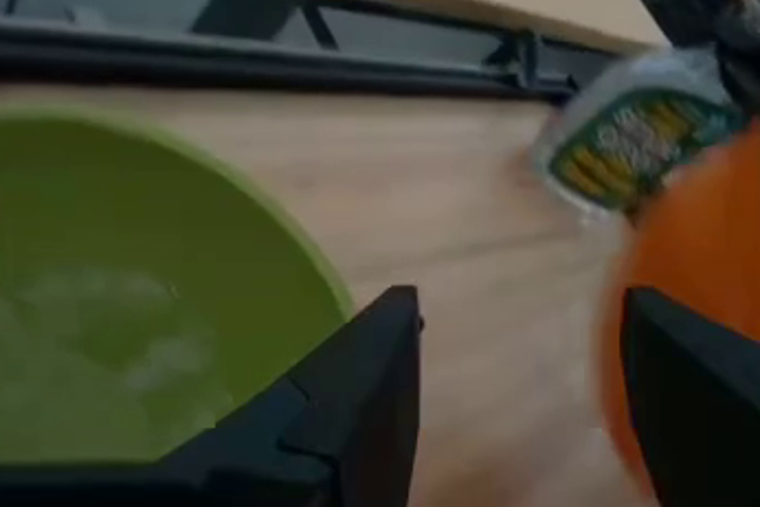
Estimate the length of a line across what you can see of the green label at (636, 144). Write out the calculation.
Actual span ≈ 12.6 cm
Opposite edges: (574, 193), (696, 98)
Span in the image = √((696 - 574)² + (193 - 98)²) = 155 px
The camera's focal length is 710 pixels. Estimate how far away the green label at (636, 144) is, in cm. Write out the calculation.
Distance = focal length · actual span / span in the image = 710 · 12.6 / 155 = 57.7 cm
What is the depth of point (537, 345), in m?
0.482
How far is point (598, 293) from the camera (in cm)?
57.5
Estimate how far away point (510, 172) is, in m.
0.589
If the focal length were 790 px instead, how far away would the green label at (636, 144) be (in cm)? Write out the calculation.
Distance = focal length · actual span / span in the image = 790 · 12.6 / 155 = 64.2 cm
